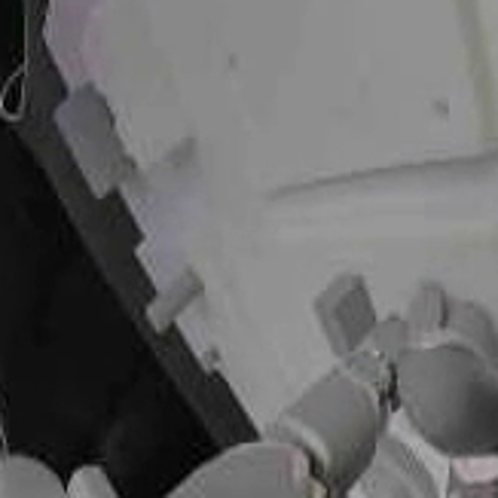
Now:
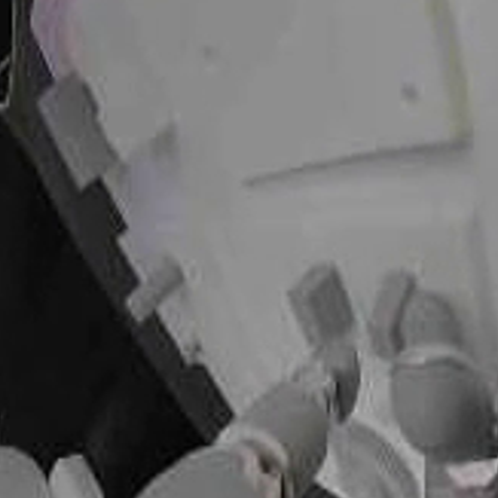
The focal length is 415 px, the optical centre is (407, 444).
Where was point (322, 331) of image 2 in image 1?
[348, 341]
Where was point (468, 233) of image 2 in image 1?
[497, 245]
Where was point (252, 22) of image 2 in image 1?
[278, 36]
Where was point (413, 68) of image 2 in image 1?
[444, 84]
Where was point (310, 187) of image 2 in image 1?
[335, 199]
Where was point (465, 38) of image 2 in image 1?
[495, 53]
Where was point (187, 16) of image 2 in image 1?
[210, 29]
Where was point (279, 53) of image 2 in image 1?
[306, 67]
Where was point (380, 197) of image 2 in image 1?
[407, 208]
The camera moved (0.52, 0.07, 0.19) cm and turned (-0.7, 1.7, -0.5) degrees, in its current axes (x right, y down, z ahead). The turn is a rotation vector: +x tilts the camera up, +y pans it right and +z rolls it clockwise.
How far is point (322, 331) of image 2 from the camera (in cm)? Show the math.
Same point in image 1: (348, 341)
Lens distortion: too large to triangulate
Estimated depth ~ 14.1 cm
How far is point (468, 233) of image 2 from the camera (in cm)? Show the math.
Same point in image 1: (497, 245)
Lens distortion: too large to triangulate
Estimated depth ~ 10.1 cm
